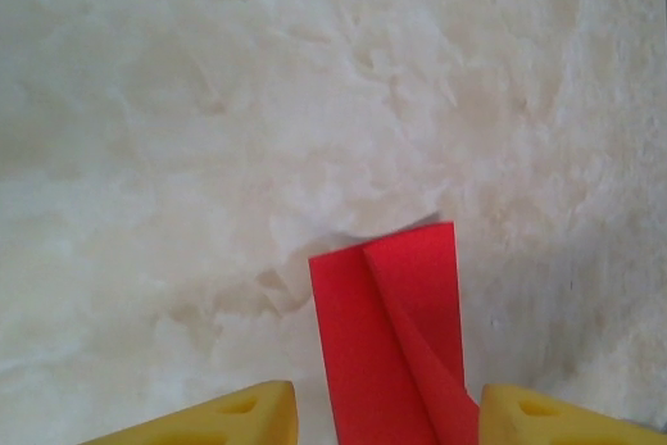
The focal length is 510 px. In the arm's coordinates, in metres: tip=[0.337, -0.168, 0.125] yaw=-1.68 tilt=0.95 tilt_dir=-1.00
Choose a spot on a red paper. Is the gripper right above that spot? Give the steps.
Red paper: pixel (385, 293)
Where the gripper would land: (142, 341)
Offset right in the picture ≈ 0.111 m
Offset up in the picture ≈ 0.012 m
Picture right, in the arm's axes = (cos(yaw), sin(yaw)) = (cos(-1.68), sin(-1.68)) = (-0.109, -0.994)
Picture up, in the arm's axes = (-sin(yaw), cos(yaw)) = (0.994, -0.109)
Move = offset right * picture right + offset up * picture up = 0.111 * (-0.109, -0.994) + 0.012 * (0.994, -0.109) = (0.000, -0.112) m
Target = tip + move = (0.337, -0.168) + (0.000, -0.112) = (0.337, -0.280) m
Length of the move = sqrt(0.000^2 + (-0.112)^2) = 0.112 m
Lined up (within 0.02 m)? 0.112 >= 0.02, so no
